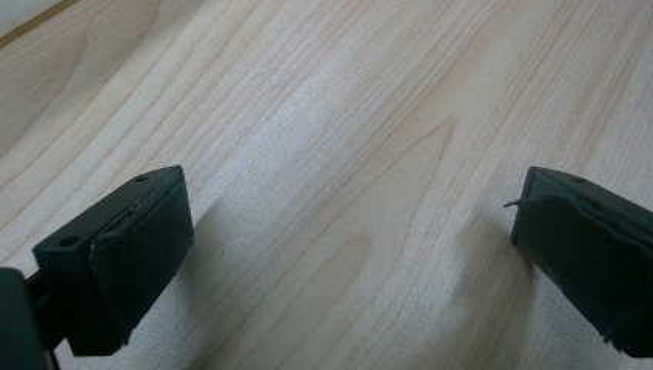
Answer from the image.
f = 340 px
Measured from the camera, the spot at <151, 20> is 12.9 cm away.
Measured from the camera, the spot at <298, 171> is 10.4 cm away.
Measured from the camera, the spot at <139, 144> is 10.8 cm away.
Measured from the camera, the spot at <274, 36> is 12.6 cm away.
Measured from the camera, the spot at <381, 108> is 11.3 cm away.
